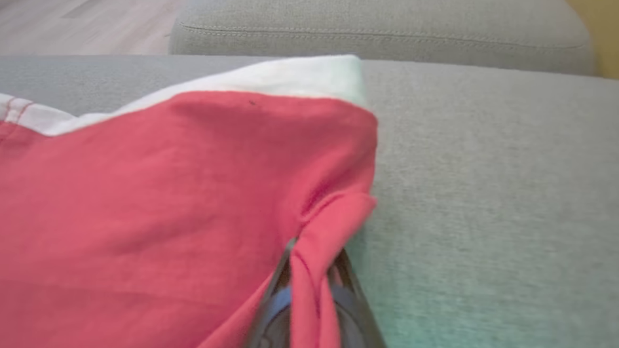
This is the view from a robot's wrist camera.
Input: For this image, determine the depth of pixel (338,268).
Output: 8 cm
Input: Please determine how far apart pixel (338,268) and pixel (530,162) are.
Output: 13 cm
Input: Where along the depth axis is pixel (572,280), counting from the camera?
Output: 11 cm
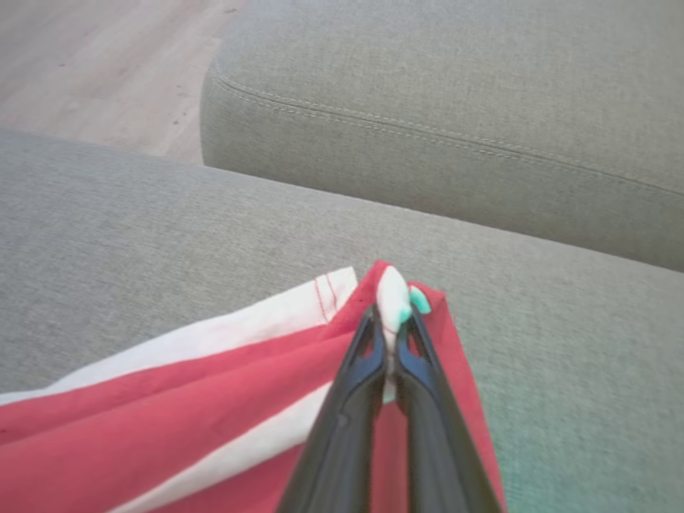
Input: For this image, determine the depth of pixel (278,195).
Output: 20 cm
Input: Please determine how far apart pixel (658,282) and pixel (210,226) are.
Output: 23 cm
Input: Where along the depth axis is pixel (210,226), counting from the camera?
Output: 18 cm
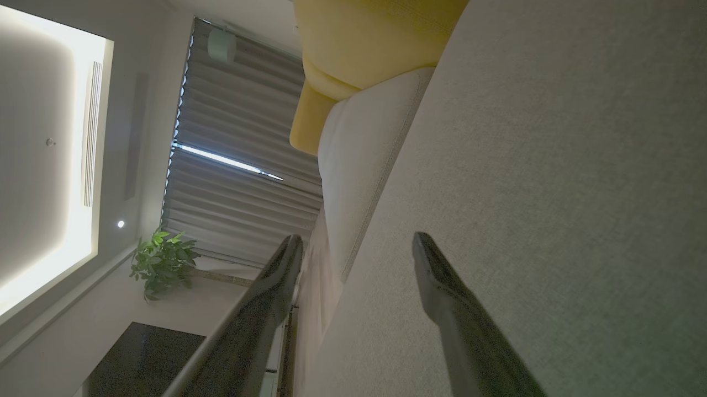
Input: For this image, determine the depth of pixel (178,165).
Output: 345 cm
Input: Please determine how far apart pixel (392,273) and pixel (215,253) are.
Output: 419 cm
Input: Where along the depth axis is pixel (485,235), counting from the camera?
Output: 19 cm
